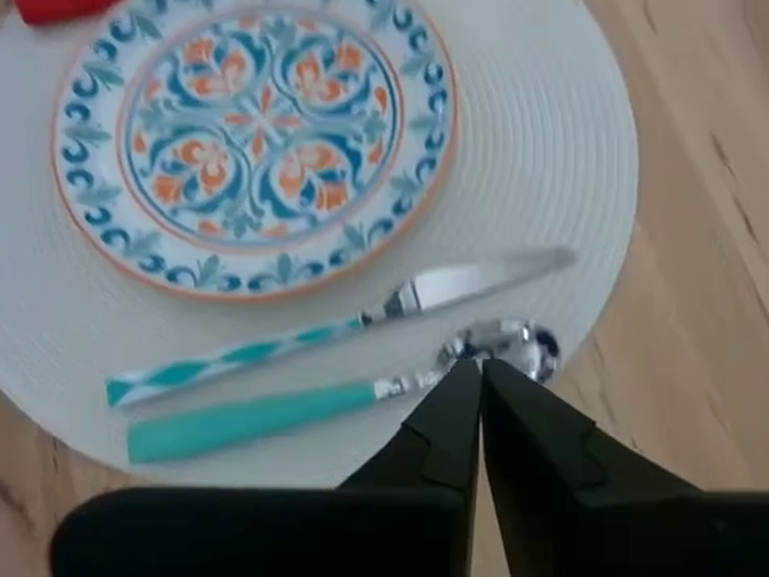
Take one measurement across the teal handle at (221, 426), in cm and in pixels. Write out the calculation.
Real size ≈ 10.8 cm
Edge pixels: (128, 447), (374, 394)
Size in pixels = sqrt((374 - 128)^2 + (447 - 394)^2) = 252 px
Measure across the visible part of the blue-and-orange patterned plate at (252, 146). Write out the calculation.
Real size ≈ 19.8 cm
Edge pixels: (53, 149), (450, 149)
Size in pixels = 450 - 53 = 397 px
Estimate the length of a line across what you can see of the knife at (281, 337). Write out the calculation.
Real size ≈ 22.5 cm
Edge pixels: (108, 392), (565, 248)
Size in pixels = sqrt((565 - 108)^2 + (392 - 248)^2) = 479 px
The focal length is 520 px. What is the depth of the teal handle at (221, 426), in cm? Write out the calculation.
Distance from the camera = focal length * real size / size in pixels = 520 * 10.8 / 252 = 22.3 cm
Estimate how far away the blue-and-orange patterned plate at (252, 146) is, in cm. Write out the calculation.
Distance from the camera = focal length * real size / size in pixels = 520 * 19.8 / 397 = 25.9 cm
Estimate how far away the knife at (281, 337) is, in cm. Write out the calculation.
Distance from the camera = focal length * real size / size in pixels = 520 * 22.5 / 479 = 24.4 cm
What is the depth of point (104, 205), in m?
0.252
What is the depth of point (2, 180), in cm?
26.9
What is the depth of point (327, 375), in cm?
24.0
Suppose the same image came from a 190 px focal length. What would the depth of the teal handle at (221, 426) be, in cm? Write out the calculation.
Distance from the camera = focal length * real size / size in pixels = 190 * 10.8 / 252 = 8.1 cm
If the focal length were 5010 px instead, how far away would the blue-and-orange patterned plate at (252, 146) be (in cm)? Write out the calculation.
Distance from the camera = focal length * real size / size in pixels = 5010 * 19.8 / 397 = 249.9 cm
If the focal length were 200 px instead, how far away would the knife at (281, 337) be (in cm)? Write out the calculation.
Distance from the camera = focal length * real size / size in pixels = 200 * 22.5 / 479 = 9.4 cm
